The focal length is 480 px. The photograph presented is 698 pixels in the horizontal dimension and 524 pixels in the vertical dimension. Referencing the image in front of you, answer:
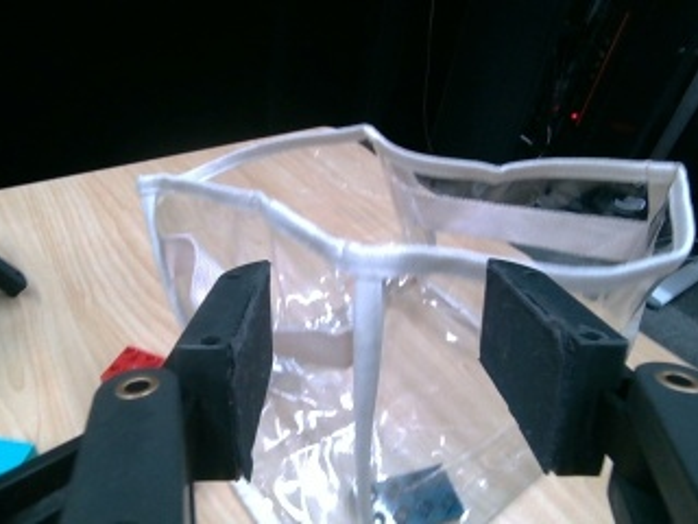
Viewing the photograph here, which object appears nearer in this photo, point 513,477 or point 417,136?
point 513,477

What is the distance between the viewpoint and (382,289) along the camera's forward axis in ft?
0.520

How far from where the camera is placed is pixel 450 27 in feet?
5.208

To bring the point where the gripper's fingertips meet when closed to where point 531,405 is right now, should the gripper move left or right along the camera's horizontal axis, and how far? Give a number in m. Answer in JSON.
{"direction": "right", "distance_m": 0.025}

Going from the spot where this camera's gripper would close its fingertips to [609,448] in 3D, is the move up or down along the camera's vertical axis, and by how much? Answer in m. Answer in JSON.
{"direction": "down", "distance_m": 0.022}

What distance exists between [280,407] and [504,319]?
271 millimetres

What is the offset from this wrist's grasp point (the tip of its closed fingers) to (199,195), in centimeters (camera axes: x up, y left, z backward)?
(4.2, 8.6, -13.7)

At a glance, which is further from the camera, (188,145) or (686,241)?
(188,145)

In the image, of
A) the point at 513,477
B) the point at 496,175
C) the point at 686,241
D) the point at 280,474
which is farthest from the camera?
the point at 513,477

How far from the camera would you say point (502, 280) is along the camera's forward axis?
0.303 ft

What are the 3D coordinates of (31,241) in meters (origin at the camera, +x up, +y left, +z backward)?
(0.019, 0.293, -0.430)

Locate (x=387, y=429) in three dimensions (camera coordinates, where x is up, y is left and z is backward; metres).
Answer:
(-0.118, -0.027, -0.334)

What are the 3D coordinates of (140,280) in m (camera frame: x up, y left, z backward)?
(-0.016, 0.183, -0.411)

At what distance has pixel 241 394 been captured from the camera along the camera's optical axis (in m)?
0.073

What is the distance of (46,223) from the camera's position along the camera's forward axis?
1.484ft

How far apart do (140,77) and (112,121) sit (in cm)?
14.2

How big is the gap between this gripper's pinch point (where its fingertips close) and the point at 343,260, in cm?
5.2

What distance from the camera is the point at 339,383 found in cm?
35.9

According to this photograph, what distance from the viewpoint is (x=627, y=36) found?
1.786 metres

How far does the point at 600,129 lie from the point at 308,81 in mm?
1184

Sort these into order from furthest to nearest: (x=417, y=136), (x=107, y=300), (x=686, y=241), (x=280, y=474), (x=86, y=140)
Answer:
(x=417, y=136), (x=86, y=140), (x=107, y=300), (x=280, y=474), (x=686, y=241)

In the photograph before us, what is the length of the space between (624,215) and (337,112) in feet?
5.060

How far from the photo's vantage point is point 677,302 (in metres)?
1.626

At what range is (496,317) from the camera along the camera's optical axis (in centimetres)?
9.6

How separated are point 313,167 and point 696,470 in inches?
23.32

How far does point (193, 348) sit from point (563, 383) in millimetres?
56
